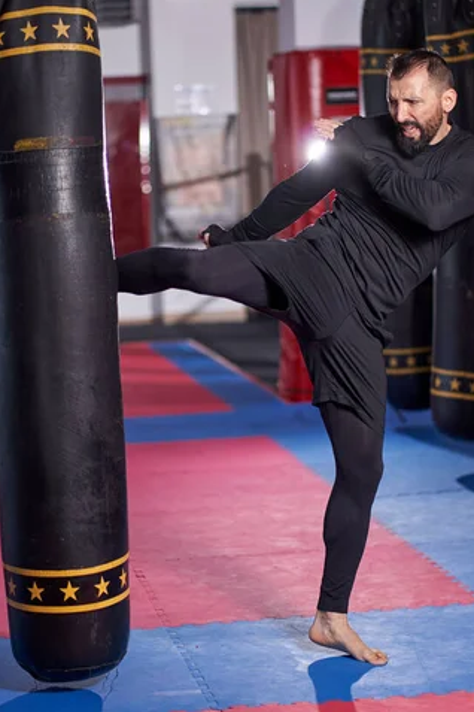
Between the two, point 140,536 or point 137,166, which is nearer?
point 140,536

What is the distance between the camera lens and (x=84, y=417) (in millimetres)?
3155

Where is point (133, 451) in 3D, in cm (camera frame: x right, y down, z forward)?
(-55, 51, 686)

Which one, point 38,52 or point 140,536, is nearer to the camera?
point 38,52

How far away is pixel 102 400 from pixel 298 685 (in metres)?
0.96

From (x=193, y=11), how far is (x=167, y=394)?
5389 mm

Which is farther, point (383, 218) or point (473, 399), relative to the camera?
point (473, 399)

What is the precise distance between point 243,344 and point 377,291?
25.7 ft

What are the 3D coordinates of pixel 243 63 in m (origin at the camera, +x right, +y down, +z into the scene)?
(0.07, -2.97, 13.08)

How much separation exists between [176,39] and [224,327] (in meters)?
2.88

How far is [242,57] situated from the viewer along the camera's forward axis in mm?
13059

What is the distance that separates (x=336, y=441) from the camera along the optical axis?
3.60m

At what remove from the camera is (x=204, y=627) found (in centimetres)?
396

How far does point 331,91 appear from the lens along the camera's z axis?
763cm

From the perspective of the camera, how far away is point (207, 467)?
6.40m

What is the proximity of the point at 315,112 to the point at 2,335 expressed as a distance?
4.79m

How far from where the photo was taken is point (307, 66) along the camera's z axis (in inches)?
300

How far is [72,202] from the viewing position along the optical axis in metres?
3.09

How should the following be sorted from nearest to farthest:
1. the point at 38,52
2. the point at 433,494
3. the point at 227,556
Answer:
the point at 38,52 → the point at 227,556 → the point at 433,494

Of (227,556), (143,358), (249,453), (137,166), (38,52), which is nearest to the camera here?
(38,52)

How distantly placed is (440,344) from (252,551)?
1369mm

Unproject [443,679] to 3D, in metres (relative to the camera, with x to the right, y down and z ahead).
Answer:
(0.56, 0.87, 3.49)

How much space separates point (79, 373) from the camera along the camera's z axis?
3.13m
